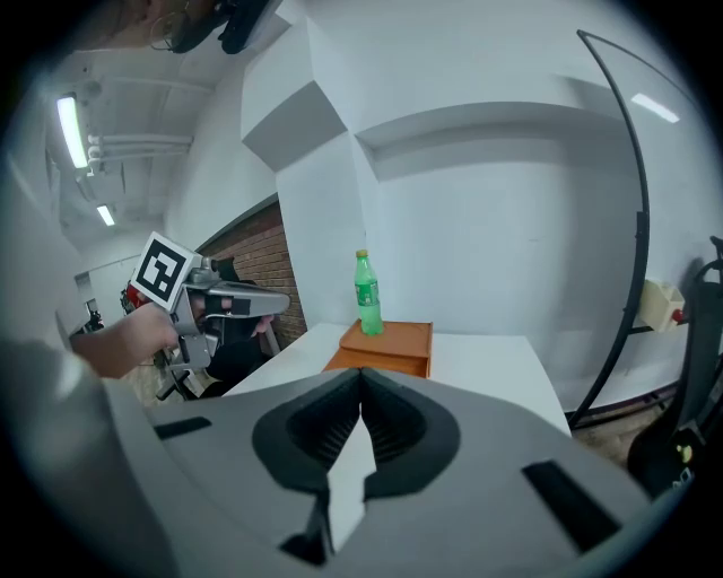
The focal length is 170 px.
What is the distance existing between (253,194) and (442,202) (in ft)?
3.270

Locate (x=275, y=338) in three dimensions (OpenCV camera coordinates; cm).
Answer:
(-76.8, 46.1, 136.8)

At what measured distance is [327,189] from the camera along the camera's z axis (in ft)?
1.827

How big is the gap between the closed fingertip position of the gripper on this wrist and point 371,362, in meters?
0.362

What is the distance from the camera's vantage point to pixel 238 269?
1.361 metres

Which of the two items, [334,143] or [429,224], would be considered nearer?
[334,143]

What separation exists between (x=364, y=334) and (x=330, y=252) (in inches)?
13.14

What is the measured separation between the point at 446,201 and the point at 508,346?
1.741 ft

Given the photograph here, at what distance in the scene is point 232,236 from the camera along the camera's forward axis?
1.273 metres

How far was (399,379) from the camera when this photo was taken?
89 millimetres

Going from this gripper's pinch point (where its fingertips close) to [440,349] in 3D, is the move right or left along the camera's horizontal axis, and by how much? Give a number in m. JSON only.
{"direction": "right", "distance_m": 0.235}

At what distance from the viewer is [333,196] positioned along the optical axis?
1.823 ft

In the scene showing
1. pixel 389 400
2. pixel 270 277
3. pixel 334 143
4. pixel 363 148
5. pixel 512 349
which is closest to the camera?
pixel 389 400

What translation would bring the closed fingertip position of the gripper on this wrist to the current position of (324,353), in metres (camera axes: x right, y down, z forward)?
(-0.115, 0.169, 0.417)

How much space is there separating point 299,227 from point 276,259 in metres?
0.539

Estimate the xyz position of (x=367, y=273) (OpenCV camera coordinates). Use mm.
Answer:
(14, -31, 429)

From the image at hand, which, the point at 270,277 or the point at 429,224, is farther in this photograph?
the point at 270,277

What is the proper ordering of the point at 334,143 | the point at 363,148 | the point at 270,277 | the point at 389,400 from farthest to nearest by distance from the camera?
the point at 270,277
the point at 363,148
the point at 334,143
the point at 389,400

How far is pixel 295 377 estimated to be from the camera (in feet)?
1.401

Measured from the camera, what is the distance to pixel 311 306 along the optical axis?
30.28 inches

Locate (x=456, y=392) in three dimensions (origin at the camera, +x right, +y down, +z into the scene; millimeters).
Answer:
(48, 54, 71)

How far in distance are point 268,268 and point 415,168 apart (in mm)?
1117

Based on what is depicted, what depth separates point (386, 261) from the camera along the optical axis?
2.313 ft

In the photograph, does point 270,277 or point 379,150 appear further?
point 270,277

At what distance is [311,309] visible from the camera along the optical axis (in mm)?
776

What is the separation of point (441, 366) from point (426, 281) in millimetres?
375

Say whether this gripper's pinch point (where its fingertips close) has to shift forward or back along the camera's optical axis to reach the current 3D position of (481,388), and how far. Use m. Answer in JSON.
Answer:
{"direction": "forward", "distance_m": 0.190}
